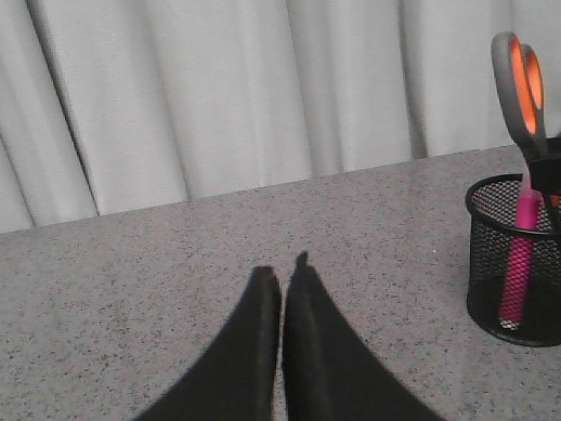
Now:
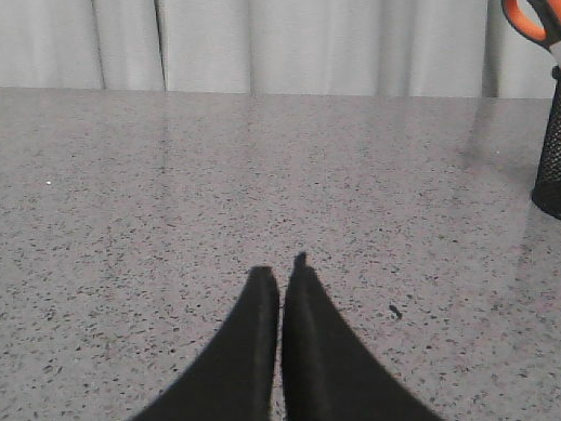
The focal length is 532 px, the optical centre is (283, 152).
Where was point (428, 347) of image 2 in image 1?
out of view
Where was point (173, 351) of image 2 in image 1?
out of view
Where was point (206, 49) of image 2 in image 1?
[133, 167]
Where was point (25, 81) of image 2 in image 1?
out of view
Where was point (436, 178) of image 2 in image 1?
[379, 307]
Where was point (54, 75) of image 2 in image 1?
out of view
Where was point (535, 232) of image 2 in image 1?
[477, 379]
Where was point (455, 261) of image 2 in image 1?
out of view
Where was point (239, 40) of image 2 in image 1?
[166, 151]
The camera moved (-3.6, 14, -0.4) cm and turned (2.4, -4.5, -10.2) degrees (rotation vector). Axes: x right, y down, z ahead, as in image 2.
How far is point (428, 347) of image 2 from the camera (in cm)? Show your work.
Match in image 1: out of view, so can't triangulate
Depth by eye ≈ 24.6 cm
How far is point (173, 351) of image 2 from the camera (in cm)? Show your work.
Match in image 1: out of view, so can't triangulate
Depth by eye ≈ 23.7 cm
